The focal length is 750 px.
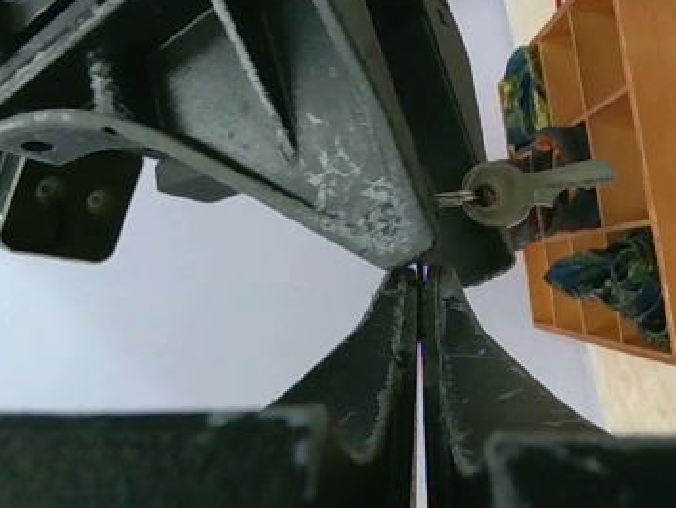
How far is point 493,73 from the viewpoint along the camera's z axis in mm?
853

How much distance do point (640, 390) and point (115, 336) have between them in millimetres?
503

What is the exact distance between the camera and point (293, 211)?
0.484 ft

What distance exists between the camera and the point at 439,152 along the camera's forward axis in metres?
0.165

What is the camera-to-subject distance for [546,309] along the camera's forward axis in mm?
725

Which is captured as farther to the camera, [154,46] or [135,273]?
[135,273]

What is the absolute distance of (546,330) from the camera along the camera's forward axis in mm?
766

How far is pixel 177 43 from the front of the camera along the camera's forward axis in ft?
0.573

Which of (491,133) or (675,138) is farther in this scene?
(491,133)

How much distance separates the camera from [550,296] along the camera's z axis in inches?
27.80

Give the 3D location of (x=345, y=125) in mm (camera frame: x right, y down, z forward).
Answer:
(2, -25, 143)

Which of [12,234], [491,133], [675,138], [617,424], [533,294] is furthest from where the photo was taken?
[491,133]

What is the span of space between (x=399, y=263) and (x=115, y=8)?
0.086m

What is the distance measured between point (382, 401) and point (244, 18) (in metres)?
0.098

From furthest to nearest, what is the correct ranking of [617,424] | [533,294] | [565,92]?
[533,294] > [617,424] > [565,92]

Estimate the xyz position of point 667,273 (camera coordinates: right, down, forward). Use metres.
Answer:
(0.196, 0.012, 0.429)

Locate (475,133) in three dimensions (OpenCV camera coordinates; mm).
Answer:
(31, -27, 167)

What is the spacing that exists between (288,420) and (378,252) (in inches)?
3.93

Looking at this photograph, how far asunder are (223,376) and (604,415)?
14.90 inches

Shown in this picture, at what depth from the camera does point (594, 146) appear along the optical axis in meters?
0.517

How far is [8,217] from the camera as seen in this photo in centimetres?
23.6

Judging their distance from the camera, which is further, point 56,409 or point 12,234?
point 56,409

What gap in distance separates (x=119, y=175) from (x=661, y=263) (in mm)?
317
